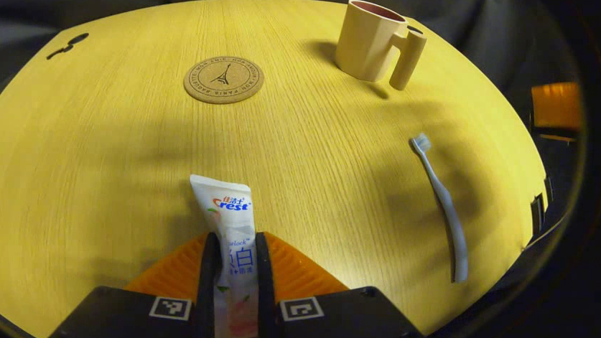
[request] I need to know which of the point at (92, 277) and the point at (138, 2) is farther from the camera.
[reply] the point at (138, 2)
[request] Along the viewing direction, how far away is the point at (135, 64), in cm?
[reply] roughly 21 cm
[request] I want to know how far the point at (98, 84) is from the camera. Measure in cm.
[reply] roughly 18 cm
